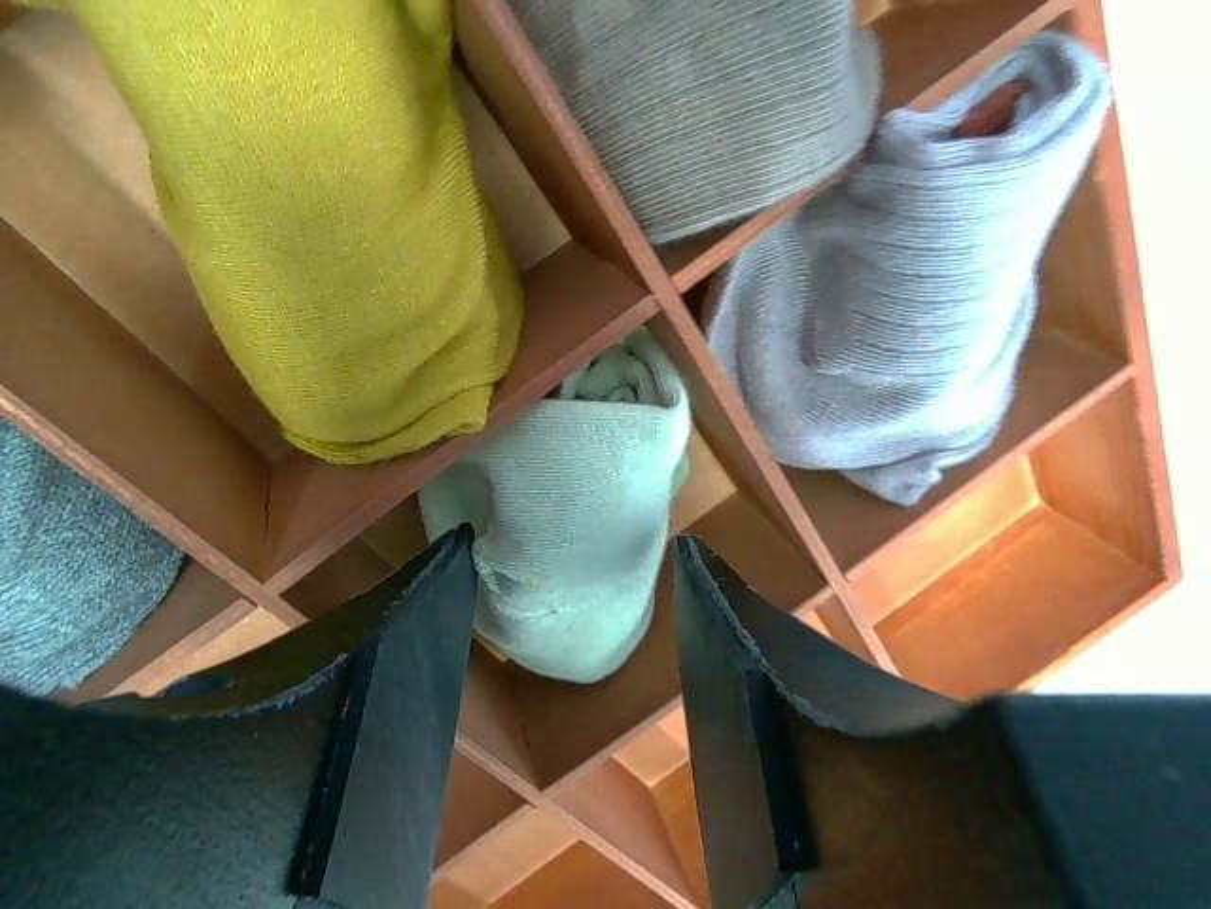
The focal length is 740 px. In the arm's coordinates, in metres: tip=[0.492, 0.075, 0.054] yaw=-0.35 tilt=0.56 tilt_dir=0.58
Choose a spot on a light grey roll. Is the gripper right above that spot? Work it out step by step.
Light grey roll: at (716, 108)
Spot straight below the gripper: (573, 547)
Error right in the picture: about 0.017 m
Error up in the picture: about 0.081 m
Picture right, in the arm's axes = (cos(yaw), sin(yaw)) = (cos(-0.35), sin(-0.35)) = (0.939, -0.343)
Picture up, in the arm's axes = (-sin(yaw), cos(yaw)) = (0.343, 0.939)
Move = error right * picture right + error up * picture up = 0.017 * (0.939, -0.343) + 0.081 * (0.343, 0.939) = (0.044, 0.070) m
Goal = tip + move = (0.492, 0.075) + (0.044, 0.070) = (0.536, 0.145) m
Distance to move = sqrt(0.044^2 + 0.070^2) = 0.083 m
Lined up (within 0.02 m)? 0.083 >= 0.02, so no
